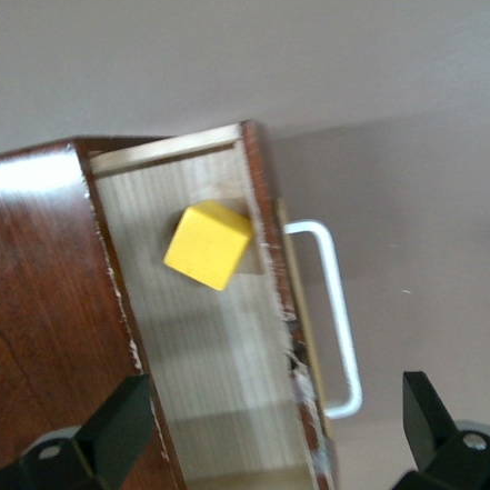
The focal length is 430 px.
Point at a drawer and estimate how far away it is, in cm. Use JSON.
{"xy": [67, 303], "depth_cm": 29.4}
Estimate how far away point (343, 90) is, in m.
0.447
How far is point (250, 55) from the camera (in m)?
0.449
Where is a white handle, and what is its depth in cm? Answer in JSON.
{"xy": [349, 367], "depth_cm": 50.8}
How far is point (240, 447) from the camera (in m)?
0.371
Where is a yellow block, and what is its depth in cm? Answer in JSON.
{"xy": [212, 235], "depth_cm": 30.2}
